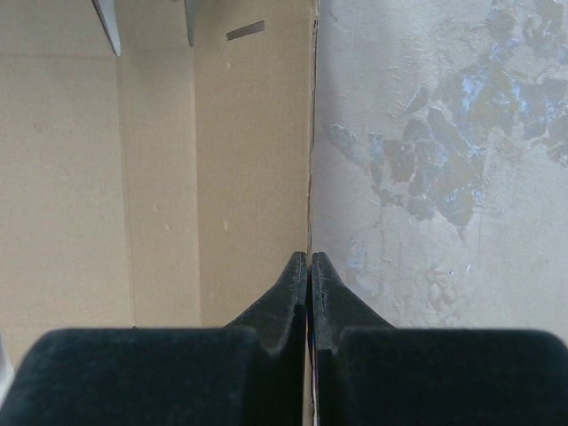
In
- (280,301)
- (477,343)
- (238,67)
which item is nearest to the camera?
(477,343)

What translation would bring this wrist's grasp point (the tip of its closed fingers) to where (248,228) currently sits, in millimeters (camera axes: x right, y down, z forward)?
(-28, -9, 58)

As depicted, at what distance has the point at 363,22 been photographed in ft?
0.771

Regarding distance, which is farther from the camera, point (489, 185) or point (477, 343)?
point (489, 185)

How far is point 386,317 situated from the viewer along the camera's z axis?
26.9cm

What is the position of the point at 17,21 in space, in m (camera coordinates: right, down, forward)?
(-0.156, -0.112, 0.238)

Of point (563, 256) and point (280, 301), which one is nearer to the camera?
point (280, 301)

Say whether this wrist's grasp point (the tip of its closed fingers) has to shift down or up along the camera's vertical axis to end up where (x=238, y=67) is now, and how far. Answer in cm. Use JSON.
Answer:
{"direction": "up", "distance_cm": 9.4}

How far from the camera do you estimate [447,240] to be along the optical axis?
0.849ft

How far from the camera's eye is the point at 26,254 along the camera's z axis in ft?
0.858

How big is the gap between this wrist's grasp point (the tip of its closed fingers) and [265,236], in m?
0.051

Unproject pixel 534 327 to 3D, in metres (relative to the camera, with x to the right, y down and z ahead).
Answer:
(0.187, 0.085, 0.270)

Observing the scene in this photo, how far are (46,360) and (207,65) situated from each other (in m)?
0.218

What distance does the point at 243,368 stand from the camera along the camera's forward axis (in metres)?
0.034

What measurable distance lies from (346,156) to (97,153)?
0.157 meters

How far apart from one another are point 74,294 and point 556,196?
1.099ft

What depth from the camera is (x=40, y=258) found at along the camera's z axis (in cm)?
26.2

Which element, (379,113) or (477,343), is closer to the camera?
(477,343)

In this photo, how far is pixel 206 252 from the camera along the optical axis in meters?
0.242

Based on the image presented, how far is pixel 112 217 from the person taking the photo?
0.837 ft

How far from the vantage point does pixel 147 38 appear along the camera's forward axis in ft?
0.774

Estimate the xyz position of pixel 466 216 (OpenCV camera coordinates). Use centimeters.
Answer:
(12.5, 0.3, 25.6)

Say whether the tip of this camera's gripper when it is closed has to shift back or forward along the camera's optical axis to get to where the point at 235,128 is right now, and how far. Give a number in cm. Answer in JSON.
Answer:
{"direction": "forward", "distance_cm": 6.2}

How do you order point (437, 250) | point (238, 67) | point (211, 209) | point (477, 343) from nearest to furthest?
point (477, 343) < point (238, 67) < point (211, 209) < point (437, 250)

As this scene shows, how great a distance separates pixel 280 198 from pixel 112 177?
126 millimetres

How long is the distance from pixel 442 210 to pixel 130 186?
8.06 inches

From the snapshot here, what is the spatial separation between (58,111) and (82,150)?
0.027 meters
